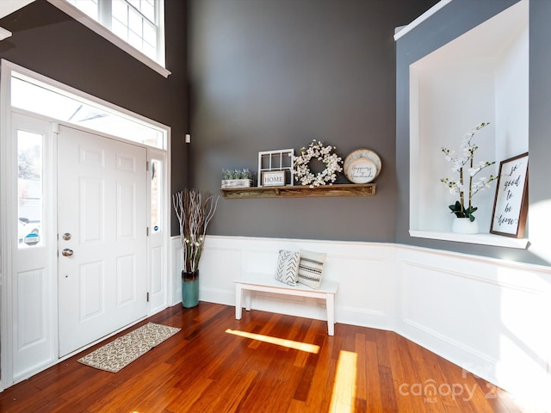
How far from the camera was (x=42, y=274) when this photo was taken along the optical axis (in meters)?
1.99

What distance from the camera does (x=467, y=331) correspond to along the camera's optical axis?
202 centimetres

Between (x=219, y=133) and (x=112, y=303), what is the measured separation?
236cm

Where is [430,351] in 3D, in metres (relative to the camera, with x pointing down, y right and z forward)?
(1.32, 1.40, 2.22)

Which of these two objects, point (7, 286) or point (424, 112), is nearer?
point (7, 286)

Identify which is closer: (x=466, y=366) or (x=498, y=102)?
(x=466, y=366)

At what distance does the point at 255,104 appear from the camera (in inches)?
126

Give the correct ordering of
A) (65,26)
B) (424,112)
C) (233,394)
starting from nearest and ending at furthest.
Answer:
(233,394), (65,26), (424,112)

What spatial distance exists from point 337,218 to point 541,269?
1.64 m

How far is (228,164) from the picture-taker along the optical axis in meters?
3.31

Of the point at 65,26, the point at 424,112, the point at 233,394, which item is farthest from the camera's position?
the point at 424,112

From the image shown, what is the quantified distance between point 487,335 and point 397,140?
187cm

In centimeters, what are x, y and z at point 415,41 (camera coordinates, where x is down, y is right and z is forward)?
(-163, 139, 243)

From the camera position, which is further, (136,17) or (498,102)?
(136,17)

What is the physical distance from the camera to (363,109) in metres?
2.75

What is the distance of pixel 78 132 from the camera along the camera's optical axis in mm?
2227

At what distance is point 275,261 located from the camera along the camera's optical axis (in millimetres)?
3066

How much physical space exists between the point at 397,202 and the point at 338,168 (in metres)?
0.72

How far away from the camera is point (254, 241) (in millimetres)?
3160

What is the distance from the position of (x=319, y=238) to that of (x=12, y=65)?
3.02 meters

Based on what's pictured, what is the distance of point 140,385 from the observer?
179cm

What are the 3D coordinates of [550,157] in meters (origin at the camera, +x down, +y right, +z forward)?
(-0.31, 1.77, 1.58)

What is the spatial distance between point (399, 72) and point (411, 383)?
284cm
